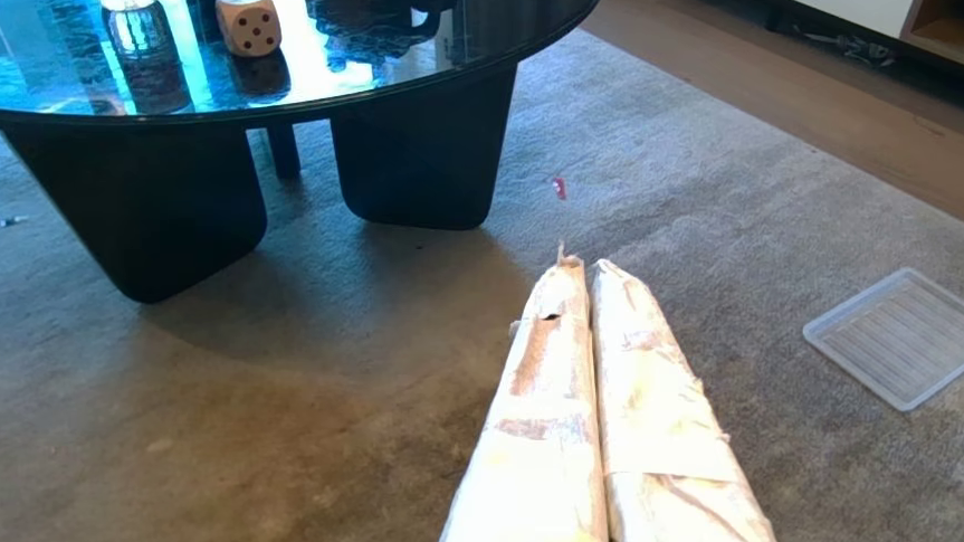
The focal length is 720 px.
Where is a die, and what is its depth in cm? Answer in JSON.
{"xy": [246, 11], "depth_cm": 67.9}
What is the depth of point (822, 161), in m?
1.433
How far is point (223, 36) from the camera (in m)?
0.746
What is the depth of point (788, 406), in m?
0.976
